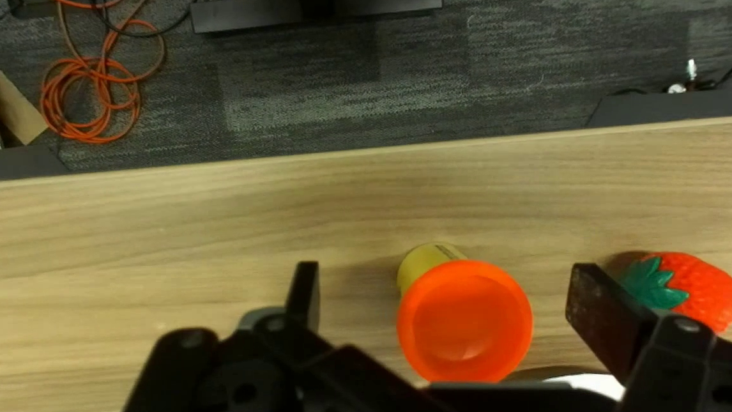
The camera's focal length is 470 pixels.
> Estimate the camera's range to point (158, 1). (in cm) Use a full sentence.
The estimated depth of point (158, 1) from the camera is 120.6 cm.
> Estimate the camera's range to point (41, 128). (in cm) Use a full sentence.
The estimated depth of point (41, 128) from the camera is 123.3 cm.
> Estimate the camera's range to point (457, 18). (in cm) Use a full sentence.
The estimated depth of point (457, 18) from the camera is 126.8 cm.
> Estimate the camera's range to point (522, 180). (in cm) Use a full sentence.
The estimated depth of point (522, 180) from the camera is 22.3 cm.
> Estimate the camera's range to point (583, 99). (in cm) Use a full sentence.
The estimated depth of point (583, 99) from the camera is 134.8 cm.
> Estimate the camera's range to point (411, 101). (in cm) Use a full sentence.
The estimated depth of point (411, 101) from the camera is 130.4 cm.
